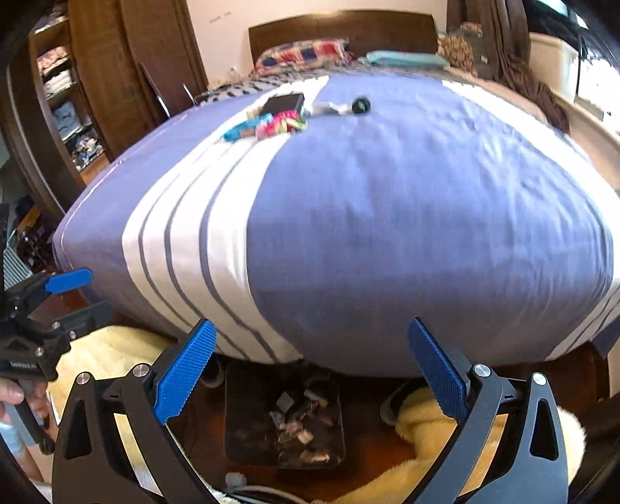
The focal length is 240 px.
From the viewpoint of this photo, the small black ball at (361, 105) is 328 millimeters away.
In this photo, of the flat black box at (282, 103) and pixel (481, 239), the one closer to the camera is pixel (481, 239).
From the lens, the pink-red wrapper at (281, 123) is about 302 millimeters away.
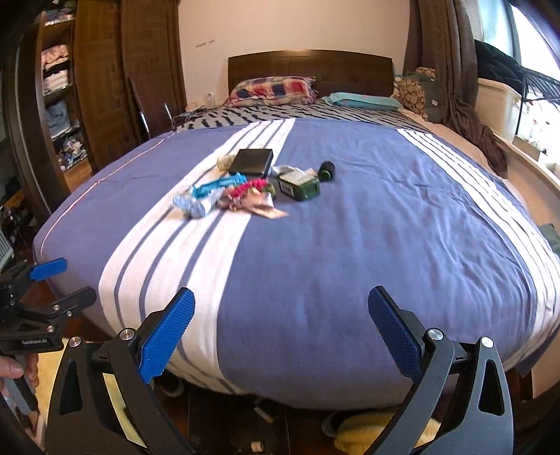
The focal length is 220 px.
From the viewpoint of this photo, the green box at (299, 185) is 311 millimeters away.
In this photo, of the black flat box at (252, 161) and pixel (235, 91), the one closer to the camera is the black flat box at (252, 161).
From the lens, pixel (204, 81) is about 1694 millimeters away.
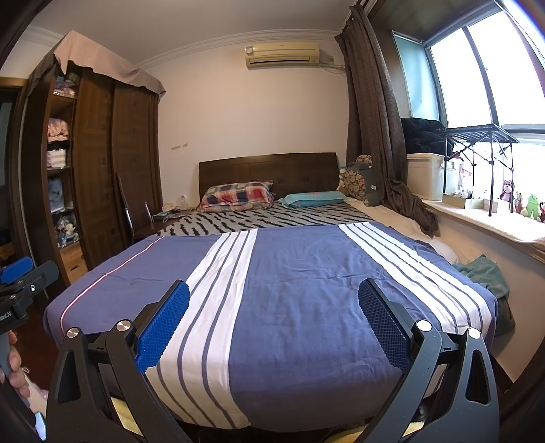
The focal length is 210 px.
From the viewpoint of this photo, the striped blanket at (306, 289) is 538 millimeters away.
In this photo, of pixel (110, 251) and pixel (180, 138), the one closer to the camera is pixel (110, 251).
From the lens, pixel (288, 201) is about 1786 millimeters away.
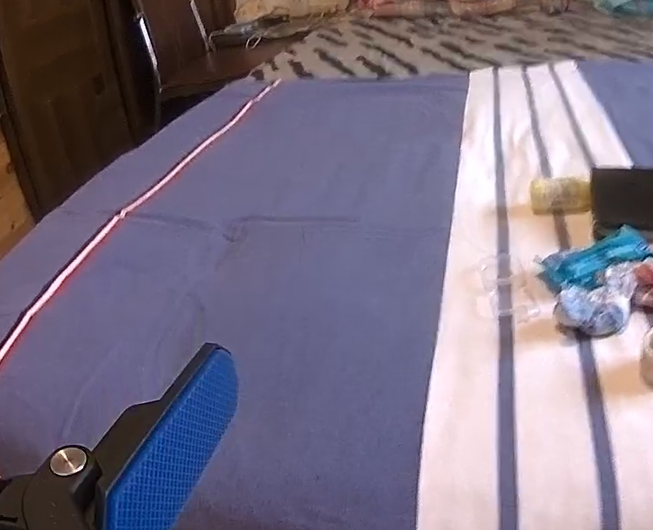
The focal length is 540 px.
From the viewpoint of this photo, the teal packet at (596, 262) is 374 millimeters away.
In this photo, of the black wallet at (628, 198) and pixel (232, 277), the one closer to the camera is the black wallet at (628, 198).
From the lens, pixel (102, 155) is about 1596 millimeters away.
